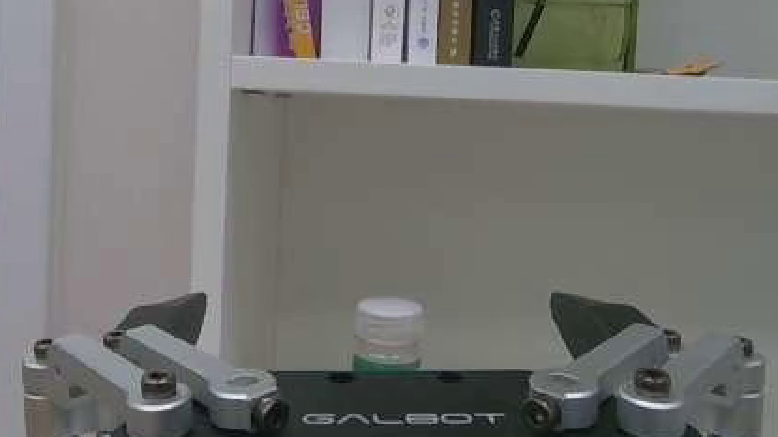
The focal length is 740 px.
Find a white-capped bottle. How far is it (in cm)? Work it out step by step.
Pixel: (387, 334)
Endpoints: (355, 334), (420, 334)
Size in pixels = 420 - 355 = 65 px
Real size: about 3.8 cm
Depth = focal length * real size / size in pixels = 740 * 3.8 / 65 = 43.3 cm
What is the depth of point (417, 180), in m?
0.64
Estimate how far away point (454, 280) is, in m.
0.64
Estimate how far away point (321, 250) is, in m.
0.65
